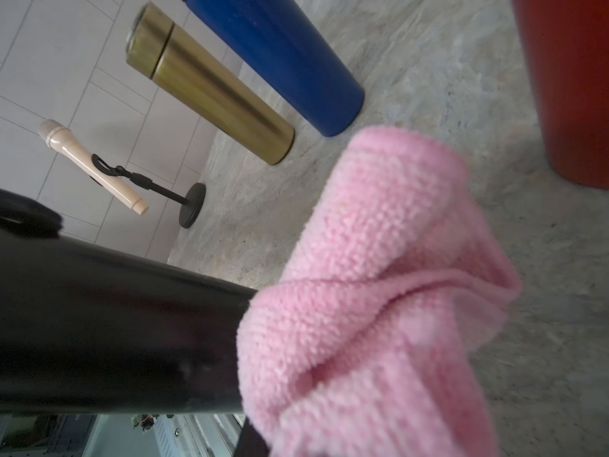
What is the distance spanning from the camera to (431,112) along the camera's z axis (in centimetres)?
24.7

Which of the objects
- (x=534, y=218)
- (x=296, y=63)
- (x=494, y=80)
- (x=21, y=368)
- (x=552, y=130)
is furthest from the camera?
(x=296, y=63)

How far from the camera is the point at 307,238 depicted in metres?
0.07

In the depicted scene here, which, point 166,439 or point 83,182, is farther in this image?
point 83,182

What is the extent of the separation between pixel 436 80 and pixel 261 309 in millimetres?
275

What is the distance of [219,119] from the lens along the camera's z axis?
13.57 inches

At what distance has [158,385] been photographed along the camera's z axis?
3.75 inches

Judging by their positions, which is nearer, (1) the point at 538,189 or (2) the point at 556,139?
(2) the point at 556,139

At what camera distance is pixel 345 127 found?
1.054ft

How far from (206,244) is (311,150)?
0.945ft

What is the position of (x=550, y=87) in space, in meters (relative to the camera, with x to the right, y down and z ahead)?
(0.098, -0.053, 0.120)

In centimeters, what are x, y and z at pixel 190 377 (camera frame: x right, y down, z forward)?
(-4.9, 5.9, 10.1)

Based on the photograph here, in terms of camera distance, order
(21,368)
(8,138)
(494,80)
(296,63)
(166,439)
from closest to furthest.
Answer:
1. (21,368)
2. (494,80)
3. (296,63)
4. (166,439)
5. (8,138)

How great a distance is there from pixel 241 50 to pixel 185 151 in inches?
22.10

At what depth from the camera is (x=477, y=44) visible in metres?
0.24

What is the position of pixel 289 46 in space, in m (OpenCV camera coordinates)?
(-0.016, -0.159, 0.251)

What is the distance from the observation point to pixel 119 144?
62.2 centimetres

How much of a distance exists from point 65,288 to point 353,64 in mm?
386

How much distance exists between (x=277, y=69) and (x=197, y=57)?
11.2 centimetres

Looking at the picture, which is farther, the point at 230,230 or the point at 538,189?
the point at 230,230

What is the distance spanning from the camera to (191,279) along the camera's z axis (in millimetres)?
119

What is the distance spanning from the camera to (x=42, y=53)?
1.705 ft

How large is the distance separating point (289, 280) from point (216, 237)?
45.2cm
